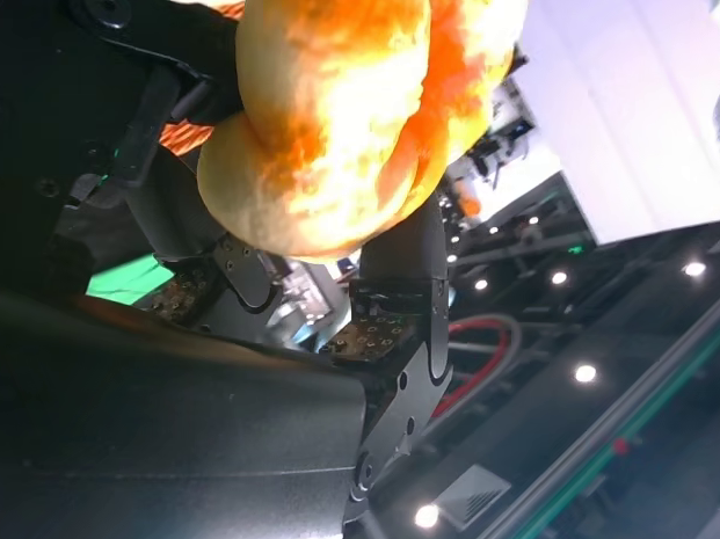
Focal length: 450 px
The surface at x=630, y=191 lies at roughly 2.48 m from the camera.
The distance from the camera to the surface at x=655, y=53 comes out to 1.91 m.
From the viewpoint of this photo, the surface at x=651, y=148 is 2.23 m away.
Measured from the camera, the surface at x=142, y=277 sits behind the surface at x=406, y=255 by 0.75 m.
Of the surface at x=453, y=409 and the surface at x=638, y=220, the one with the larger depth is the surface at x=453, y=409.
The estimated distance from the surface at x=406, y=255 to the surface at x=655, y=53 is 2.39 m.
